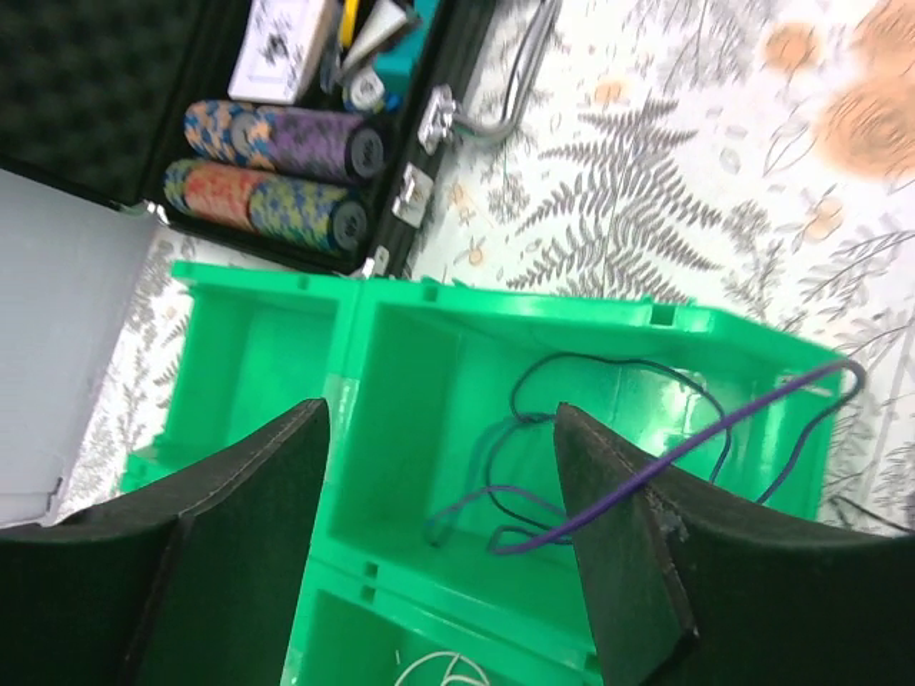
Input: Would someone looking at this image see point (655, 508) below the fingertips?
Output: Yes.
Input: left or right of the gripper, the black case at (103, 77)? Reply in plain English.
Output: Compared with the jaws, the black case at (103, 77) is off to the left.
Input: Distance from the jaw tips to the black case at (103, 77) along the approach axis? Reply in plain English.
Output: The axial distance from the jaws to the black case at (103, 77) is 30.1 cm.
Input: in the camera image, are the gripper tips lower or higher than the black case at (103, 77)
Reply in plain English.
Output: The gripper tips are lower in the camera image.
